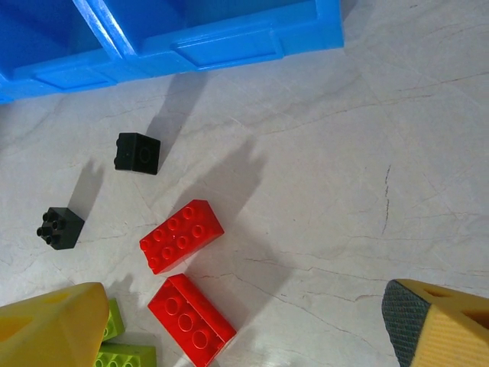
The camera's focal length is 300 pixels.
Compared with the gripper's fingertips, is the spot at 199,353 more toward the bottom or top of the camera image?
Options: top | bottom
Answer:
bottom
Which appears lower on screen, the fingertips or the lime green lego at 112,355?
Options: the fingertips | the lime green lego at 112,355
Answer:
the lime green lego at 112,355
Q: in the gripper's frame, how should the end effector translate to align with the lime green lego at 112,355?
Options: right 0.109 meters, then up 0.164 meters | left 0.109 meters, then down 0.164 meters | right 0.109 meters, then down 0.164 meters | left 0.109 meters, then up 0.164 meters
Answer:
left 0.109 meters, then down 0.164 meters
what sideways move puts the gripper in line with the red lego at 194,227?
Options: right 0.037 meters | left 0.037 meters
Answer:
left 0.037 meters
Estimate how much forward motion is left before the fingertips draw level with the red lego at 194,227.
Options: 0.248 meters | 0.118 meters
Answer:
0.118 meters
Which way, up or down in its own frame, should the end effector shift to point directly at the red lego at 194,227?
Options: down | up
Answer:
down
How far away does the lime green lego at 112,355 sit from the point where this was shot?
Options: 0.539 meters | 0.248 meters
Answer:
0.248 meters
